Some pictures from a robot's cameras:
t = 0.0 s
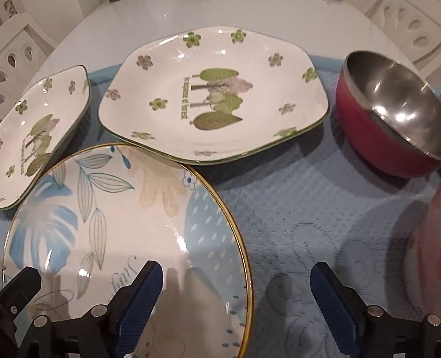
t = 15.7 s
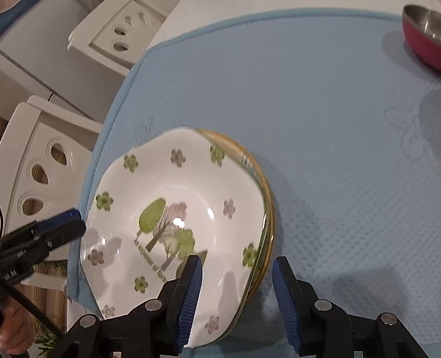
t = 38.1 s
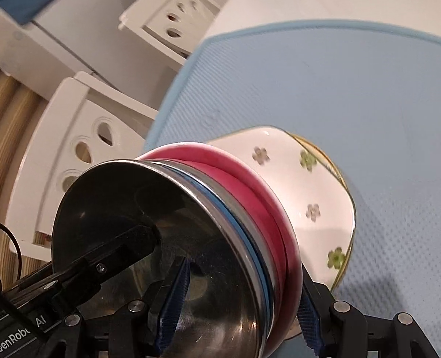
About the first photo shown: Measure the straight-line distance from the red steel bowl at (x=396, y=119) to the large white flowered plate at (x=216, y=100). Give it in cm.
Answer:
16.9 centimeters
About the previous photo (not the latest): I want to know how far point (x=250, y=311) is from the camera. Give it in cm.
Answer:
15.9 centimeters
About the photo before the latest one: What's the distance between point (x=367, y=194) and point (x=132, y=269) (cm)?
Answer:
22.7 centimeters
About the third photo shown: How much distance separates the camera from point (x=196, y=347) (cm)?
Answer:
9.7 centimeters
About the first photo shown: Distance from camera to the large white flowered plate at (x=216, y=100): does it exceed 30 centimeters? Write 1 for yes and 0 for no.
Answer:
0
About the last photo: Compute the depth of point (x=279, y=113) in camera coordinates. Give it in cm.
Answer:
26.4 centimeters
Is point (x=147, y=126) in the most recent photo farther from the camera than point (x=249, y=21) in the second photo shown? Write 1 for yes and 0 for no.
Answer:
1
